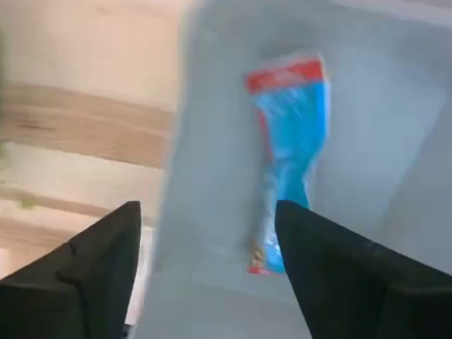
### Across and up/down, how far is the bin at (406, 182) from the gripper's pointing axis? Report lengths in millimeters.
Shift 121 millimeters to the right and 24 millimeters down.

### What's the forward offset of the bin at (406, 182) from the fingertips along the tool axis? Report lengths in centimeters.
Roughly 7.7 centimeters.

